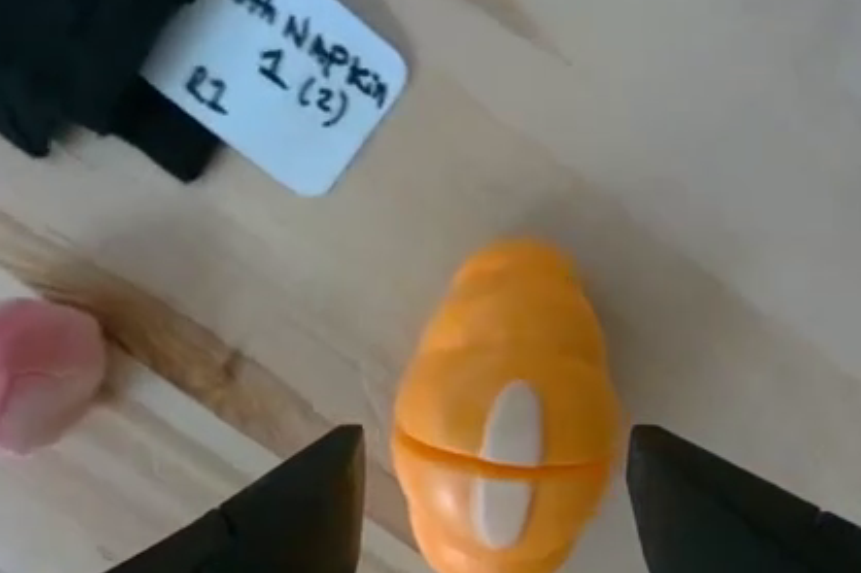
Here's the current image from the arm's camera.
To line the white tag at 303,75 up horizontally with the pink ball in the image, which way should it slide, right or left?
Left.

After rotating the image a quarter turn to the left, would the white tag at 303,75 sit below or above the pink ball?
Above.

